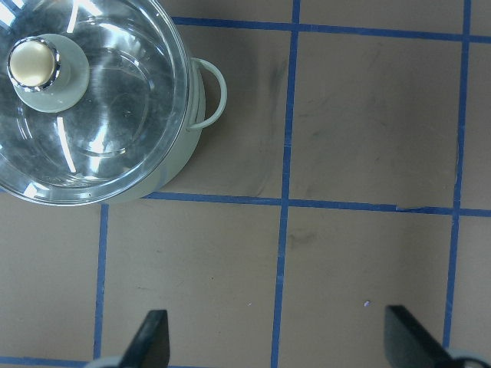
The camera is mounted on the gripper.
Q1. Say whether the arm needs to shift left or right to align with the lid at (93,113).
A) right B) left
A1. B)

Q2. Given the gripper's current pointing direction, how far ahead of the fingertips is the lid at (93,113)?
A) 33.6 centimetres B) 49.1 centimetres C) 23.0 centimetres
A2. C)

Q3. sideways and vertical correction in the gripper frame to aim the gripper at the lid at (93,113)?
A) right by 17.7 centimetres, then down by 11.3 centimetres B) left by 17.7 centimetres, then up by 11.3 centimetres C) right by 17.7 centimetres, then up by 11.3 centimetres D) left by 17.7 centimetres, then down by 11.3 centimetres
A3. B)

